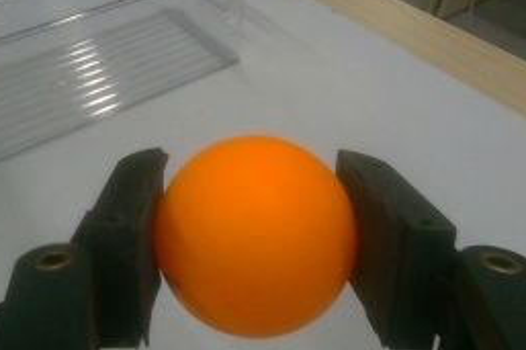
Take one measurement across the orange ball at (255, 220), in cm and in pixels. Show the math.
Real size ≈ 3.5 cm
Opposite edges: (255, 138), (255, 336)
Apparent size = 336 - 138 = 198 px
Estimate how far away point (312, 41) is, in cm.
34.0
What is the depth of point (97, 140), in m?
0.269
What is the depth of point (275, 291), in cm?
7.2
